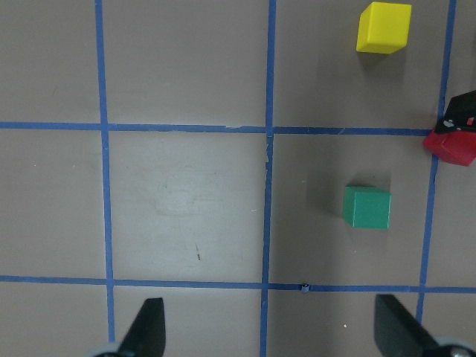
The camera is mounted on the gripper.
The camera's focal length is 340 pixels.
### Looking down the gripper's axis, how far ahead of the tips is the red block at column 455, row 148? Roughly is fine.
approx. 12 in

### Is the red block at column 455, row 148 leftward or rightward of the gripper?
right

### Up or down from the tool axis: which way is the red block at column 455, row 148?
up

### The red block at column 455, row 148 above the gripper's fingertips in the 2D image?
yes

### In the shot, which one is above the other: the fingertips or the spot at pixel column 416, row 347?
the fingertips

